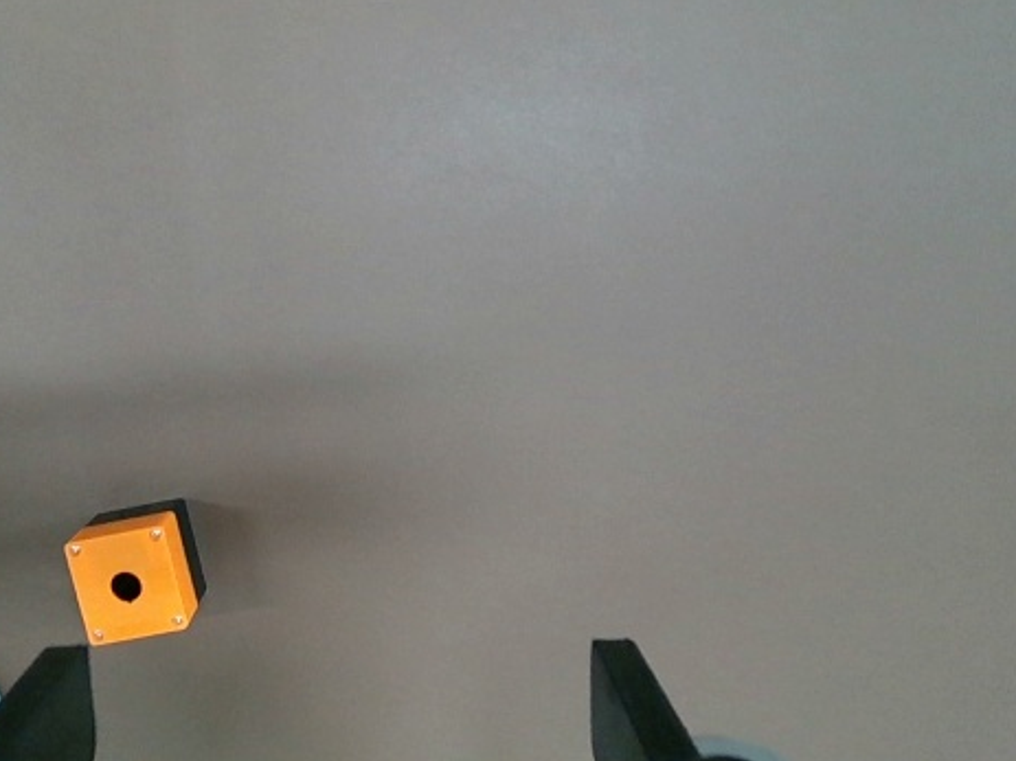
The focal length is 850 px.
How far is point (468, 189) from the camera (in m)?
0.61
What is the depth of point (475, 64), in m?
0.60
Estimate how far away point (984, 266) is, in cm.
61.8
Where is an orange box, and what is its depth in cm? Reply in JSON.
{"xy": [137, 571], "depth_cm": 59.1}
